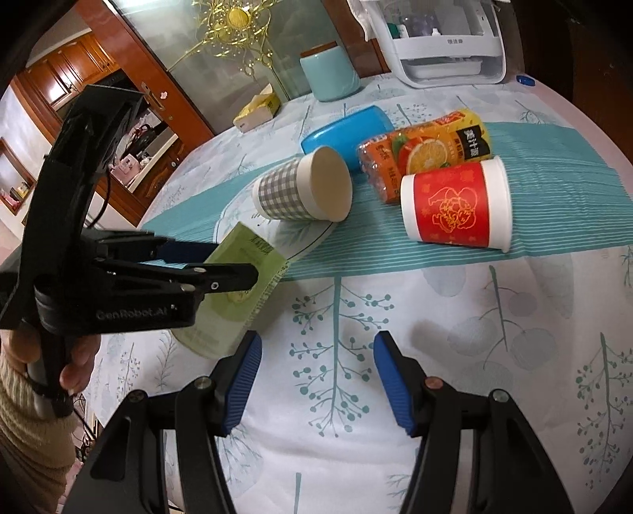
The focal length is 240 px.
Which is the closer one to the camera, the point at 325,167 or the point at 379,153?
the point at 379,153

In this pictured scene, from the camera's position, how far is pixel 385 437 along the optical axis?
12.5cm

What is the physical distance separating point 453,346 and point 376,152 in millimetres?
160

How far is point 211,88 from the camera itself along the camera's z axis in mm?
554

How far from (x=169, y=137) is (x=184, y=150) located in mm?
178

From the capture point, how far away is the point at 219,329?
16.9 centimetres

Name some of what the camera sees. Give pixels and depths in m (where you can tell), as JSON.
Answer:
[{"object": "white appliance", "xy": [443, 40]}, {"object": "green cup", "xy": [241, 293]}, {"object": "teal canister", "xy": [330, 73], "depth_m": 0.378}]

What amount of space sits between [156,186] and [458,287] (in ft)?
5.56

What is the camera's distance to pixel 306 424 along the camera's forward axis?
0.490ft

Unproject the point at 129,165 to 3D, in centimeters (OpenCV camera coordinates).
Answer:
(-120.6, -68.5, 108.9)

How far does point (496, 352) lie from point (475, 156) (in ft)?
0.56

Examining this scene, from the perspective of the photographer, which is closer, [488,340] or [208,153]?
[488,340]

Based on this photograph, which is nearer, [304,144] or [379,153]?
[379,153]

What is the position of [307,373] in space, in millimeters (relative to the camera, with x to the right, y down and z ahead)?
(-7, 75, 170)

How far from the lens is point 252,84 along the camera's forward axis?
56.1 cm

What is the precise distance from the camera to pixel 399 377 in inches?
3.29

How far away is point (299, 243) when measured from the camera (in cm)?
24.2

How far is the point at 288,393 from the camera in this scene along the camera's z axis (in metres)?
0.17
